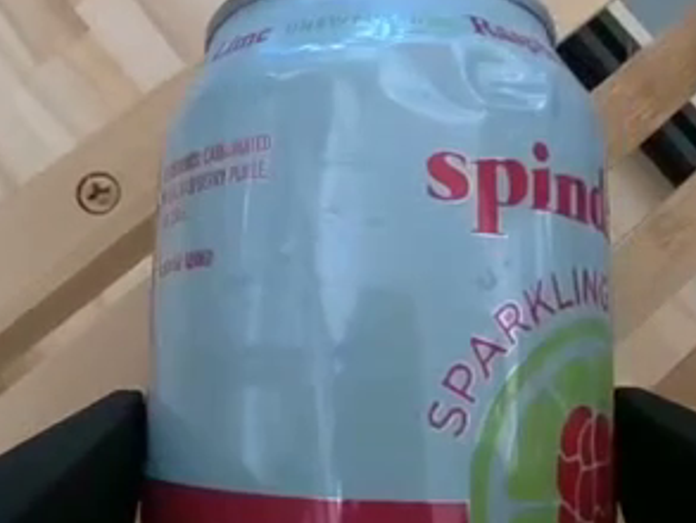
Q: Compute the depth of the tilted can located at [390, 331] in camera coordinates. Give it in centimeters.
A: 8.4 centimeters
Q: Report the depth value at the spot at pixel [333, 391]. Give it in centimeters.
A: 8.3 centimeters
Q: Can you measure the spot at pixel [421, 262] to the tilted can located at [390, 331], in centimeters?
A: 0.9 centimeters
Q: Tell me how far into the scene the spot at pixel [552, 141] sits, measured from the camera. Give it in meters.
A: 0.096 meters
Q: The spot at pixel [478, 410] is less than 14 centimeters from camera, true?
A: Yep
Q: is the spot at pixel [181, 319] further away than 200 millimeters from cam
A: Nope
